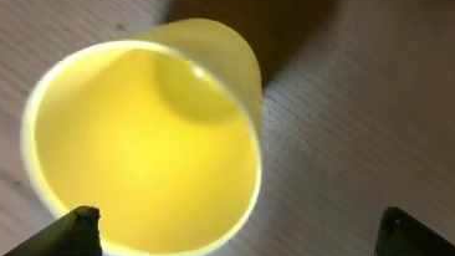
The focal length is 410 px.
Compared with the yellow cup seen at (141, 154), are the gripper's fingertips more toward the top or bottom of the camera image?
Bottom.
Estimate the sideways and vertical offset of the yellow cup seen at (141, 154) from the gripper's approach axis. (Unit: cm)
Left: 3.8 cm, then down: 2.7 cm.
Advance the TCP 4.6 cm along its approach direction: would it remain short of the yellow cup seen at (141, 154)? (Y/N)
Y.
